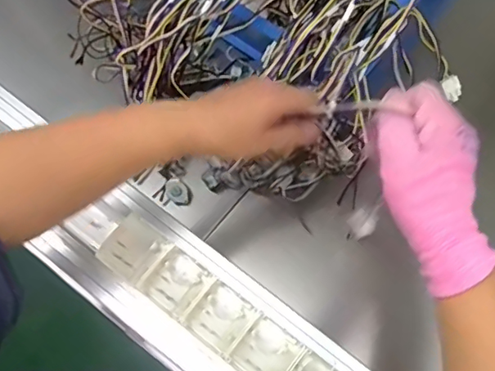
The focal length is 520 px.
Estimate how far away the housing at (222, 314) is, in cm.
46.1
